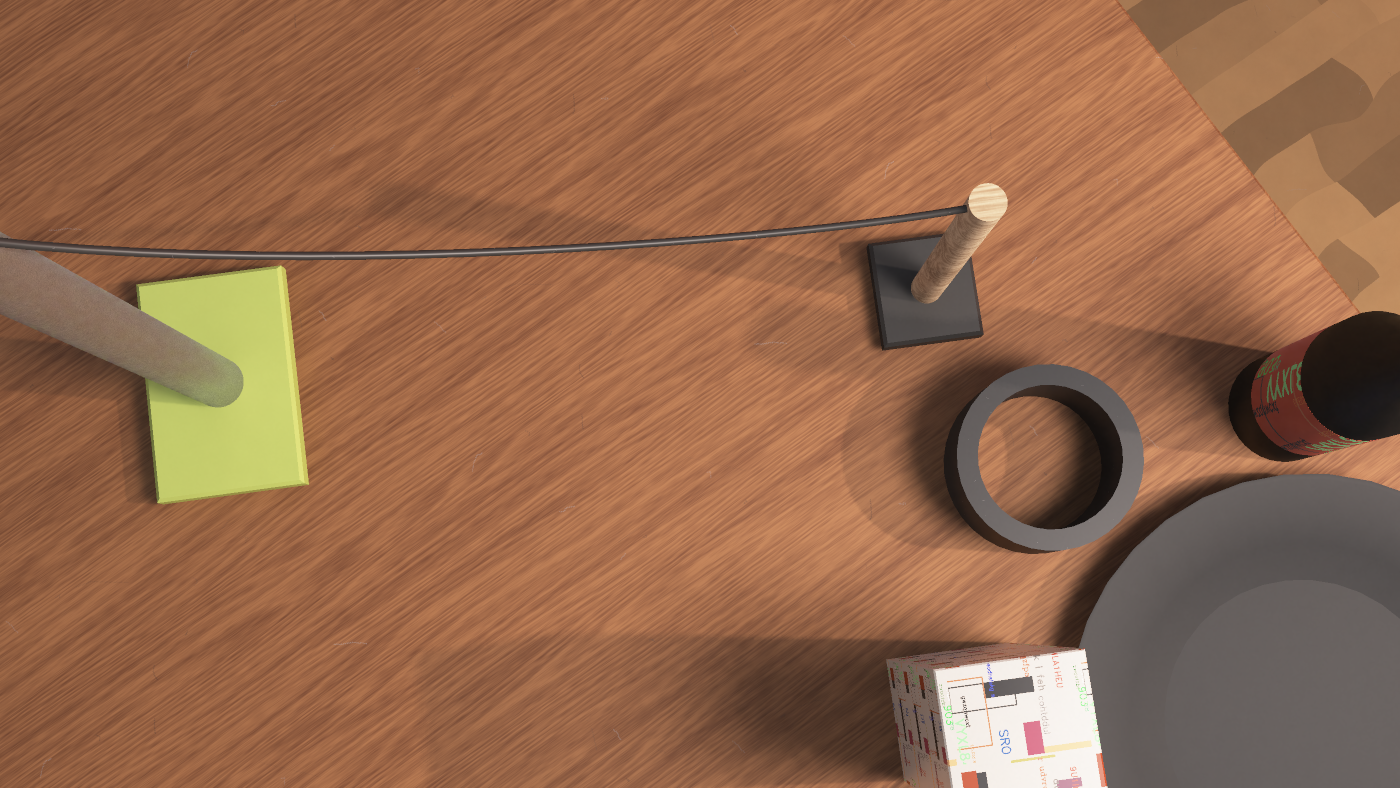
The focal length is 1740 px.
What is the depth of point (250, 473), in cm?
94.0
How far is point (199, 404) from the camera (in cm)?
94.5
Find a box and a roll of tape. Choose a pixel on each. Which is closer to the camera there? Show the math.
Box: at (997, 718), depth ≈ 75.8 cm
Roll of tape: at (1106, 432), depth ≈ 93.3 cm
Compare the depths: 75.8 < 93.3
Answer: box
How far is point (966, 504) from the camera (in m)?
0.92
